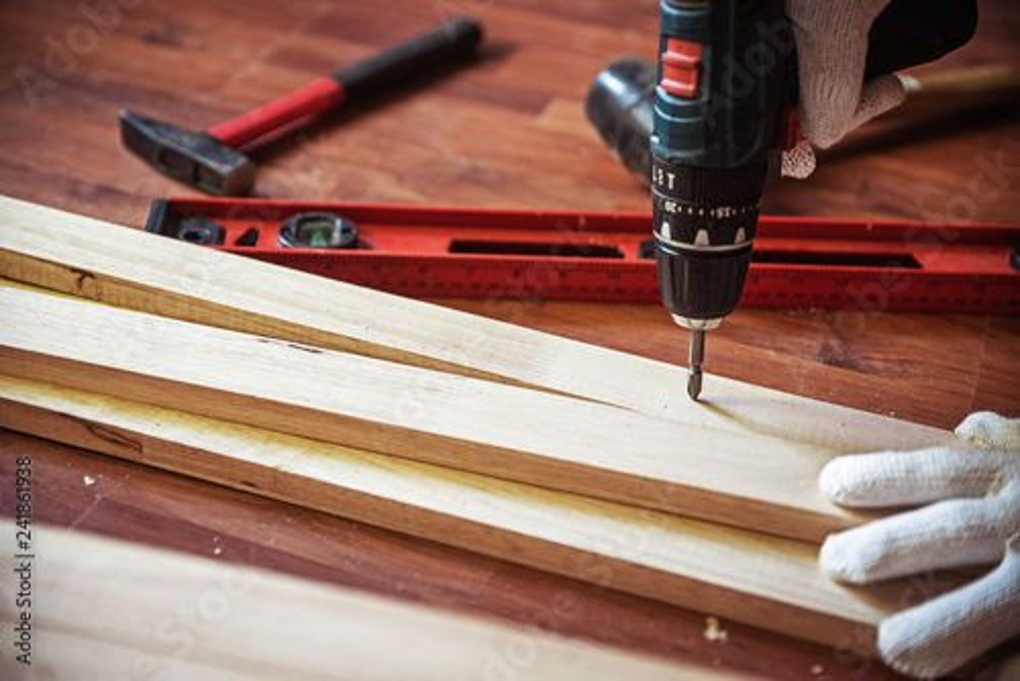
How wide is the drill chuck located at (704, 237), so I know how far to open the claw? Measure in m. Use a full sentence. The breadth of the drill chuck located at (704, 237) is about 0.046 m.
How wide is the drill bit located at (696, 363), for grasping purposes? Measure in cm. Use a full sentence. The drill bit located at (696, 363) is roughly 0.6 cm across.
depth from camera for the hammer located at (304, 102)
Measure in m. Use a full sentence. Relative to the camera, the hammer located at (304, 102) sits at a depth of 1.137 m.
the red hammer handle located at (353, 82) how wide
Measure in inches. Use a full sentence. The width across the red hammer handle located at (353, 82) works out to 0.9 in.
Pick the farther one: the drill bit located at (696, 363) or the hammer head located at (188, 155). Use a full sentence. Between the drill bit located at (696, 363) and the hammer head located at (188, 155), the one lying at greater depth is the hammer head.
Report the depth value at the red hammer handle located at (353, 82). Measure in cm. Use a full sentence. The red hammer handle located at (353, 82) has a depth from the camera of 116.5 cm.
